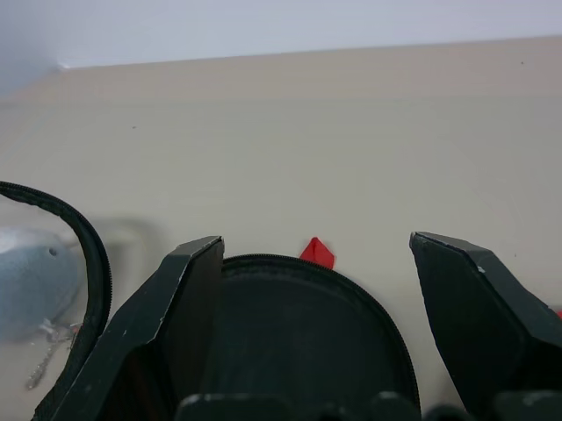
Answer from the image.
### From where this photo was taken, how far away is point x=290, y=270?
222 millimeters

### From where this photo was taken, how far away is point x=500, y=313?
62 millimeters

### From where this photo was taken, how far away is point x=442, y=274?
82 millimeters

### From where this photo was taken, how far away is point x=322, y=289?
207 millimeters

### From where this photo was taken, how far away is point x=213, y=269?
89 millimeters

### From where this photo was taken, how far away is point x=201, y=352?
76 millimeters

